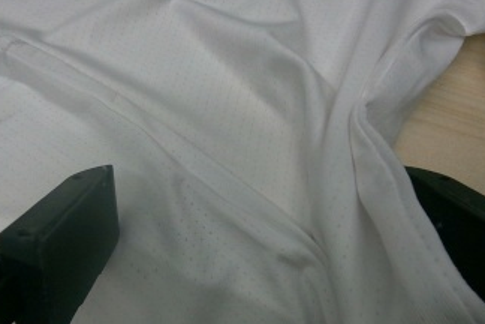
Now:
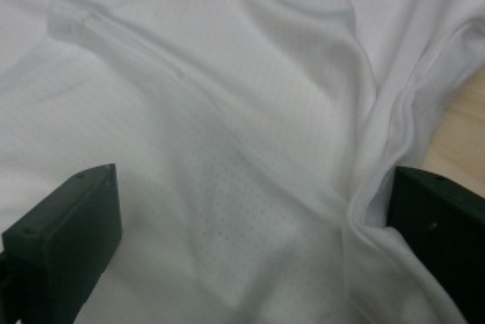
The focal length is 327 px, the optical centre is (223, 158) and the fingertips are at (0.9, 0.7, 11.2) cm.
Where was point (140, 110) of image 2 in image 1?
[75, 139]
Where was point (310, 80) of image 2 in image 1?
[256, 94]
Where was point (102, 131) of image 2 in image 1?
[36, 162]
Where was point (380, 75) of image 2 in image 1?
[335, 85]
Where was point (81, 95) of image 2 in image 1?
[11, 127]
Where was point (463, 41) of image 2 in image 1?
[420, 44]
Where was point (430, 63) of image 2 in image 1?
[384, 72]
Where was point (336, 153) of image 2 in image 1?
[287, 173]
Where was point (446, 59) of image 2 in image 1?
[402, 66]
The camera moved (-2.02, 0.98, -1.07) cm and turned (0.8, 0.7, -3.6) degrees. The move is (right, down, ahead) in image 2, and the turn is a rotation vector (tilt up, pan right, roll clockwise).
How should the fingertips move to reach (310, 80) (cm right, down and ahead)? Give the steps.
Match in image 1: (256, 94)
Lens distortion: small
Corrected for the turn = (256, 94) rotated by (-0.8, -0.7, 3.6) degrees = (256, 101)
Shift in x = 256 - 310 = -54 px
Pixels from centre = 256 - 223 = 33 px
Depth = (focal length × move right - pixels from centre × move ahead) / shift = (327 × (-2.02) - 33 × (-1.07)) / (-54) = (-660.54 - (-35.31)) / (-54) = -625.23 / (-54) = 11.6 cm
Right of the camera = (x - centre x) × depth / focal length = (310 - 223) × 11.6 / 327 = 3.1 cm
Down from the camera = (y - centre y) × depth / focal length = (80 - 158) × 11.6 / 327 = -2.8 cm
From the fingertips = (right, down, depth) - fingertips = (3.1, -2.8, 11.6) - (0.9, 0.7, 11.2) = (2.2, -3.5, 0.4) cm
Between the fingers? no
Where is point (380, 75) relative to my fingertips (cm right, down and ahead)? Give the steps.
Match in image 1: (335, 85)
Lens distortion: small
Corrected for the turn = (335, 85) rotated by (-0.8, -0.7, 3.6) degrees = (334, 97)
Shift in x = 334 - 380 = -46 px
Pixels from centre = 334 - 223 = 111 px
Depth = (focal length × move right - pixels from centre × move ahead) / shift = (327 × (-2.02) - 111 × (-1.07)) / (-46) = (-660.54 - (-118.77)) / (-46) = -541.77 / (-46) = 11.8 cm
Right of the camera = (x - centre x) × depth / focal length = (380 - 223) × 11.8 / 327 = 5.7 cm
Down from the camera = (y - centre y) × depth / focal length = (75 - 158) × 11.8 / 327 = -3.0 cm
From the fingertips = (right, down, depth) - fingertips = (5.7, -3.0, 11.8) - (0.9, 0.7, 11.2) = (4.8, -3.7, 0.6) cm
Between the fingers? no
